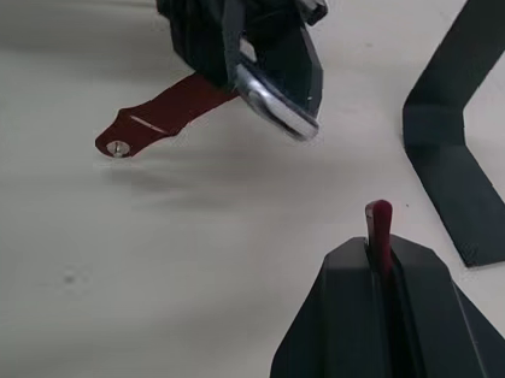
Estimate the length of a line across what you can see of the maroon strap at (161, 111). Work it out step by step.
Physical size ≈ 1.8 cm
Edges: (155, 98), (173, 135)
Size in pixels = √((173 - 155)² + (135 - 98)²) = 41 px
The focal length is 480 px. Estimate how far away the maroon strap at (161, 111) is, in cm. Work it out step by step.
Distance from the camera = focal length · physical size / size in pixels = 480 · 1.8 / 41 = 21.1 cm
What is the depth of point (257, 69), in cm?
15.0
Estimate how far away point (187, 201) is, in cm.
23.3
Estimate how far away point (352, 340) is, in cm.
6.4
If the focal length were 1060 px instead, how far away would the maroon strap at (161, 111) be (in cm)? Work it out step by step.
Distance from the camera = focal length · physical size / size in pixels = 1060 · 1.8 / 41 = 46.5 cm
